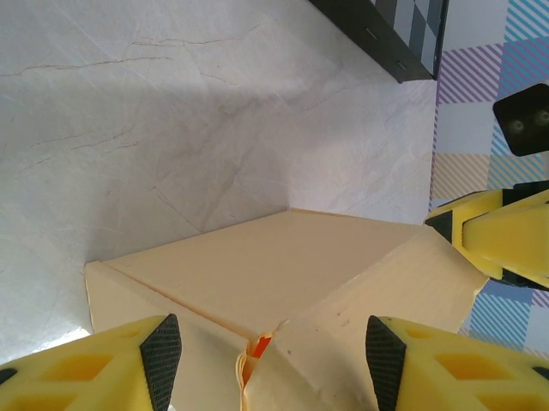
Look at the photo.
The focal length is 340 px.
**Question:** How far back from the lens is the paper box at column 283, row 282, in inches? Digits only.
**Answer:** 4.9

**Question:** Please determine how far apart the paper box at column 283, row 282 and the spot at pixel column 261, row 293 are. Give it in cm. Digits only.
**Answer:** 1.2

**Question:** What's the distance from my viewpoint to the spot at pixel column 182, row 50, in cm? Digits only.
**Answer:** 17.3

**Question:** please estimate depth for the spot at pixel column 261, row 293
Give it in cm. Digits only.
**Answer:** 11.6

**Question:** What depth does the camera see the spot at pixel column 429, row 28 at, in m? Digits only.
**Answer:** 0.343

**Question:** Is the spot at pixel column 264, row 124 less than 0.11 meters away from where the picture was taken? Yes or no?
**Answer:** no

